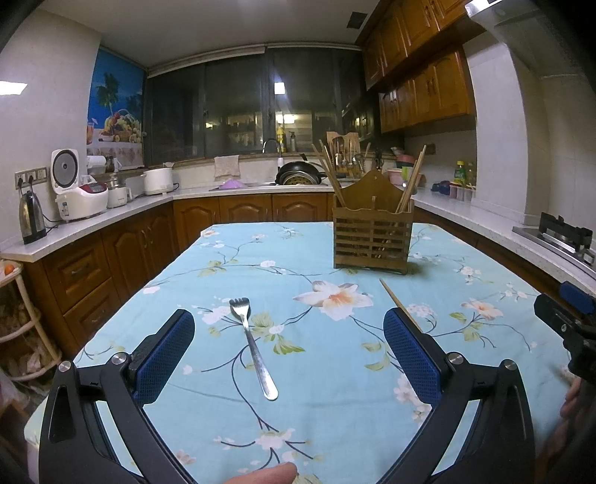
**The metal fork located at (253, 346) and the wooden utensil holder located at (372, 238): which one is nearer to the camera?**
the metal fork

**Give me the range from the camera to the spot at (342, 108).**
1864 millimetres

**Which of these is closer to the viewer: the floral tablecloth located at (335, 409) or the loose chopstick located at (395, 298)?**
the floral tablecloth

